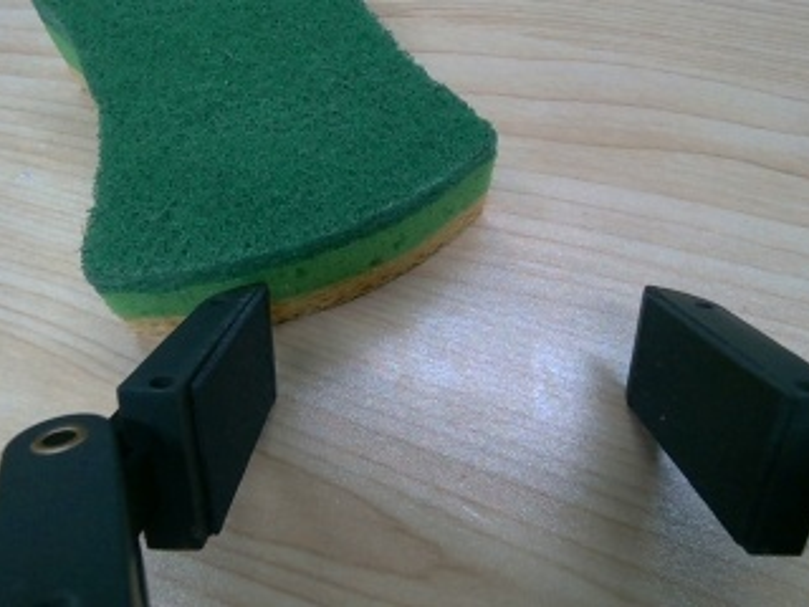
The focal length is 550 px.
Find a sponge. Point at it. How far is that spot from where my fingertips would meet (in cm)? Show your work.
Where the fingertips would meet: pixel (449, 335), depth ~ 11.2 cm
Sponge: pixel (297, 158), depth ~ 10.0 cm
Forward = object depth - fingertip depth = 10.0 - 11.2 = -1.2 cm
Right of the fingertips ~ -2.9 cm
Down from the fingertips ~ -3.3 cm
Distance = sqrt(forward**2 + right**2 + down**2) = sqrt((-1.2)**2 + (-2.9)**2 + (-3.3)**2) = 4.6 cm
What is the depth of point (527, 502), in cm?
9.8
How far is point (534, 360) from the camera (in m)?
0.11
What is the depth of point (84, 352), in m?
0.11
